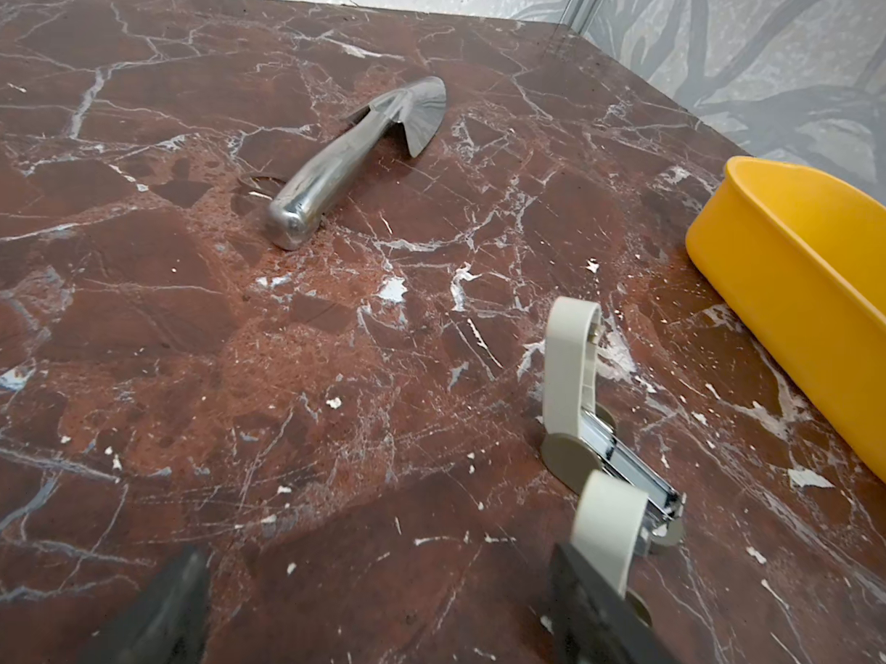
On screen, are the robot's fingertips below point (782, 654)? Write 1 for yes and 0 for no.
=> 0.
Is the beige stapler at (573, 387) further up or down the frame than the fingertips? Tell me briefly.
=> In the frame, the beige stapler at (573, 387) appears further up.
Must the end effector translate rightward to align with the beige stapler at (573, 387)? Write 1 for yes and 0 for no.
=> 1
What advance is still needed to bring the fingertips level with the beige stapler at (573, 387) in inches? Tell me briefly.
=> Around 3.9 in forward.
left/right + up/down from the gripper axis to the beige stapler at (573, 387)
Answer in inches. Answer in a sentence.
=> It's 3.2 in right and 1.3 in down in the gripper's frame.
